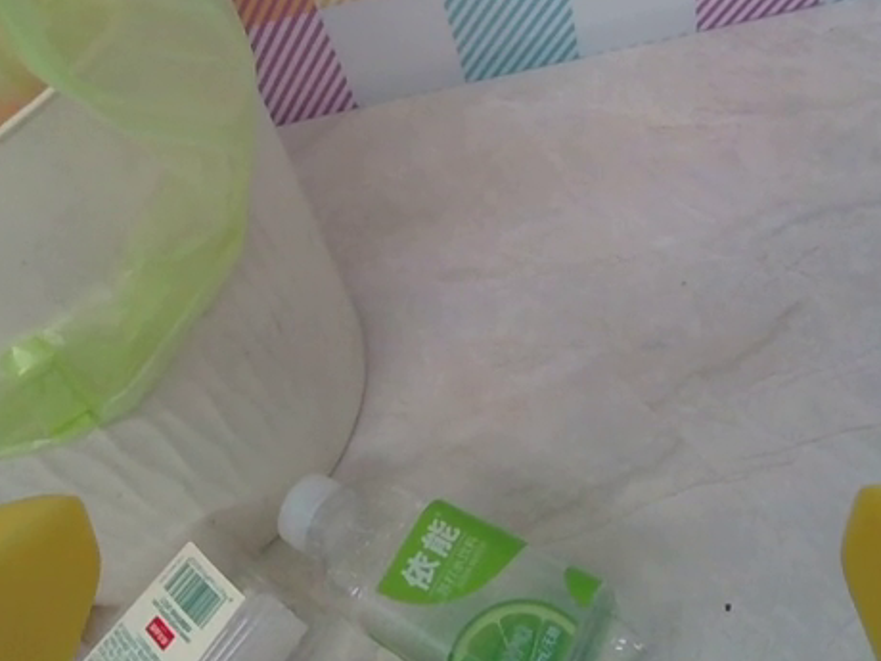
Query: How far away along the pointing direction is the green-labelled bottle at <464, 600> from the gripper fingertips? I need it in inches.
Result: 4.5 in
Query: To center the gripper's aim on the green-labelled bottle at <464, 600>, which vertical direction in the camera picture?
Result: down
